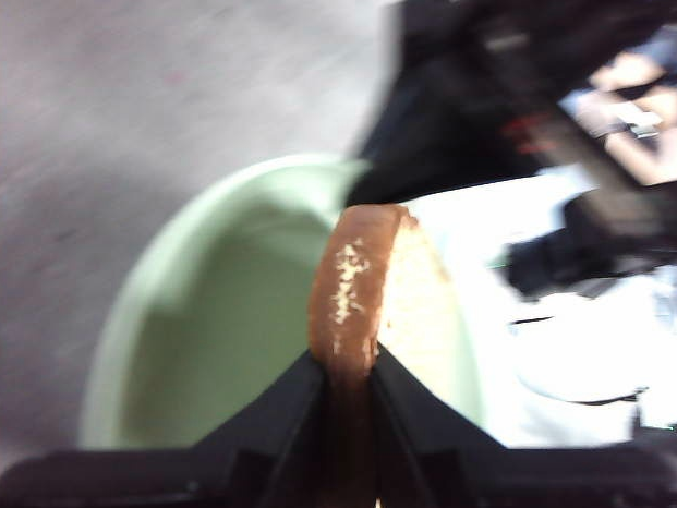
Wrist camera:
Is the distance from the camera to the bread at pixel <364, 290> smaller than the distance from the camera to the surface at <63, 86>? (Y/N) Y
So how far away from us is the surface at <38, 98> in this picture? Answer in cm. roughly 35.7 centimetres
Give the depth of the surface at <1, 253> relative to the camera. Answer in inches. roughly 12.5 inches
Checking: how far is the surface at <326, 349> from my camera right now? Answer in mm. roughly 106 millimetres
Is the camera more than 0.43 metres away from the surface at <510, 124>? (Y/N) N
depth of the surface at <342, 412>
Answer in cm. roughly 10.5 centimetres
